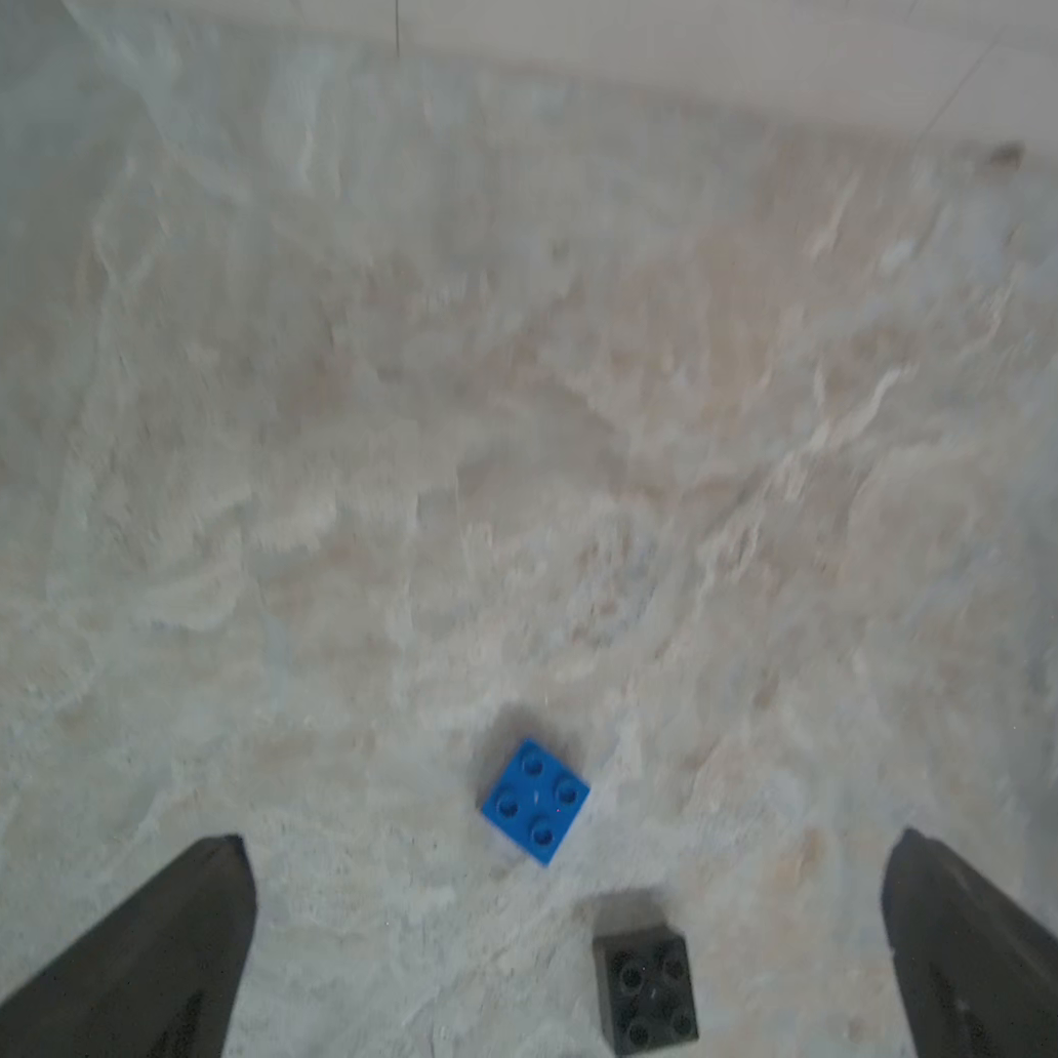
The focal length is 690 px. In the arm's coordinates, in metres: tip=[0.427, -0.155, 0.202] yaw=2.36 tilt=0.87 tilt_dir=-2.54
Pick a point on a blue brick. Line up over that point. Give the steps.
Blue brick: at (534, 800)
Spot straight below the gripper: (464, 807)
Gap right in the picture ≈ 0.025 m
Gap up in the picture ≈ 0.002 m
Picture right, in the arm's axes = (cos(yaw), sin(yaw)) = (cos(2.36), sin(2.36)) = (-0.710, 0.704)
Picture up, in the arm's axes = (-sin(yaw), cos(yaw)) = (-0.704, -0.710)
Move = gap right * picture right + gap up * picture up = 0.025 * (-0.710, 0.704) + 0.002 * (-0.704, -0.710) = (-0.019, 0.016) m
New position = tip + move = (0.427, -0.155) + (-0.019, 0.016) = (0.408, -0.139) m
Length of the move = sqrt((-0.019)^2 + 0.016^2) = 0.025 m
Lined up already (within 0.02 m)? 0.025 >= 0.02, so no
